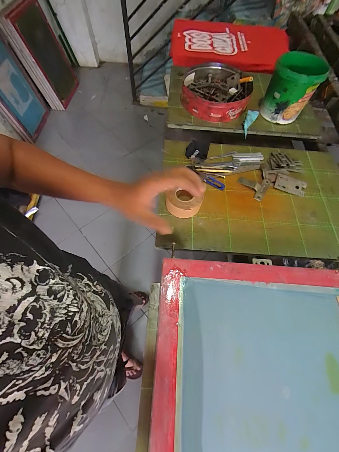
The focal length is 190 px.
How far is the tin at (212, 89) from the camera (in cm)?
75.0
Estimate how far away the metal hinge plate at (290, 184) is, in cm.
59.6
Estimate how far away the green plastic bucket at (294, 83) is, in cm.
69.1
